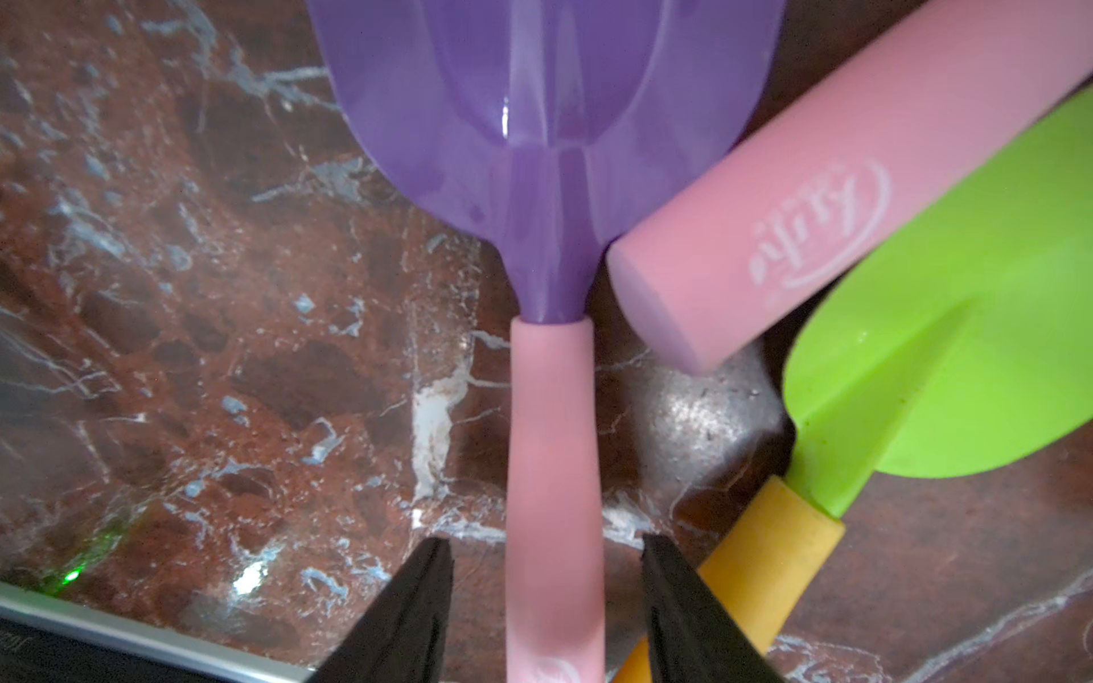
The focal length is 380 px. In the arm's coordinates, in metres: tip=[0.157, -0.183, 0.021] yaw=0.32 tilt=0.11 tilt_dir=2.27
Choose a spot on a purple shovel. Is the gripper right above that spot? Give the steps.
Purple shovel: pixel (537, 115)
Spot straight below the gripper: (544, 556)
Offset right in the image ≈ -0.001 m
Offset up in the image ≈ 0.091 m
Image right, in the arm's axes = (cos(yaw), sin(yaw)) = (cos(0.32), sin(0.32)) = (0.949, 0.315)
Image up, in the arm's axes = (-sin(yaw), cos(yaw)) = (-0.315, 0.949)
Move = offset right · image right + offset up · image up = -0.001 · (0.949, 0.315) + 0.091 · (-0.315, 0.949) = (-0.030, 0.086) m
Target = tip + move = (0.157, -0.183) + (-0.030, 0.086) = (0.127, -0.097) m
Length of the move = √((-0.030)² + 0.086²) = 0.091 m
Lined up (within 0.02 m)? 0.091 ≥ 0.02, so no
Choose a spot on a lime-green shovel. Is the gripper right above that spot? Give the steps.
Lime-green shovel: pixel (939, 371)
Spot straight below the gripper: (544, 556)
Offset right in the image ≈ 0.086 m
Offset up in the image ≈ 0.044 m
Image right, in the arm's axes = (cos(yaw), sin(yaw)) = (cos(0.32), sin(0.32)) = (0.949, 0.315)
Image up, in the arm's axes = (-sin(yaw), cos(yaw)) = (-0.315, 0.949)
Move = offset right · image right + offset up · image up = 0.086 · (0.949, 0.315) + 0.044 · (-0.315, 0.949) = (0.068, 0.069) m
Target = tip + move = (0.157, -0.183) + (0.068, 0.069) = (0.225, -0.114) m
Length of the move = √(0.068² + 0.069²) = 0.097 m
Lined up (within 0.02 m)? 0.097 ≥ 0.02, so no
